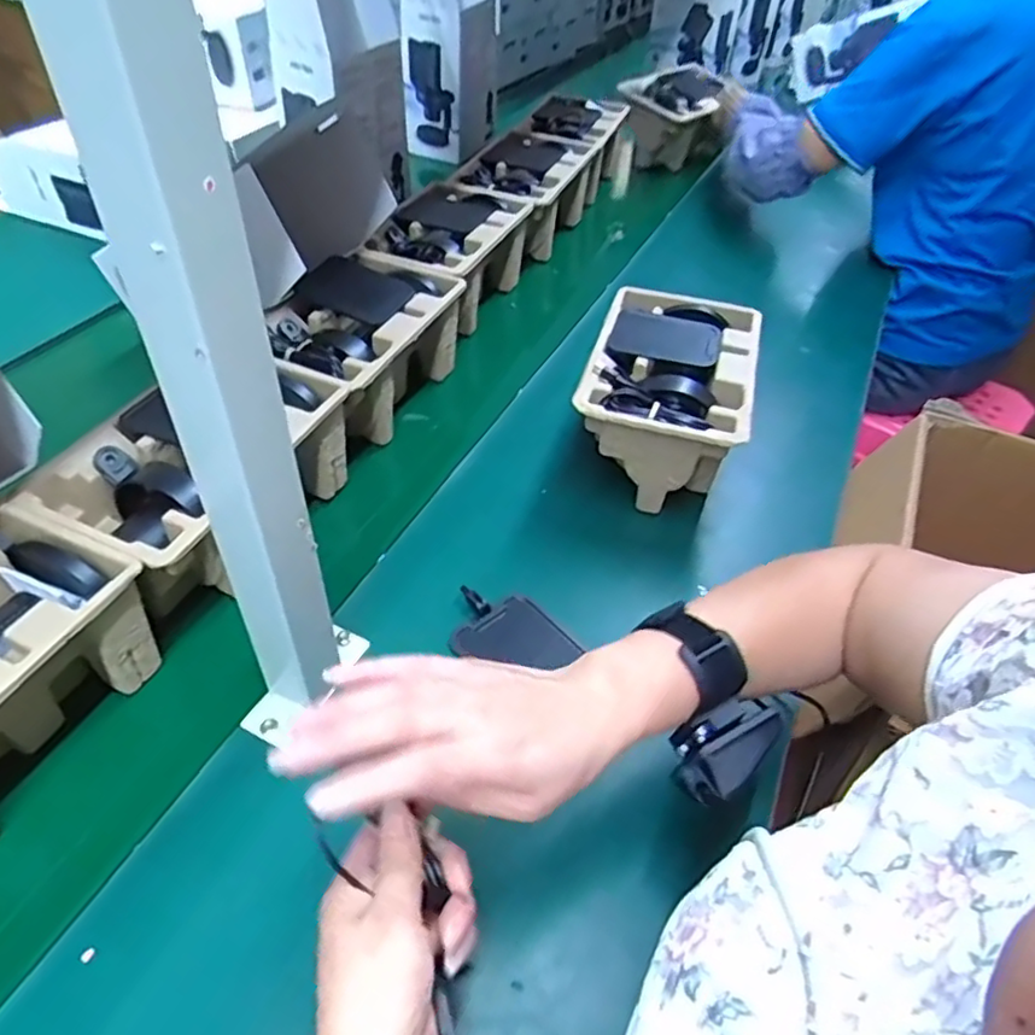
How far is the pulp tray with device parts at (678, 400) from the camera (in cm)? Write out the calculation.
Endpoints: (655, 290), (655, 513)
Real size ≈ 21.1 cm
Size in the image = 513 − 290 = 223 px
Focal length ≈ 720 px
Distance from the camera = focal length × real size ÷ size in the image = 720 × 21.1 ÷ 223 = 68.1 cm
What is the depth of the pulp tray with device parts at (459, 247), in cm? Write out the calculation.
Endpoints: (364, 246), (533, 207)
Real size ≈ 21.3 cm
Size in the image = √((533 − 364)² + (246 − 207)²) = 173 px
Distance from the camera = focal length × real size ÷ size in the image = 720 × 21.3 ÷ 173 = 88.6 cm
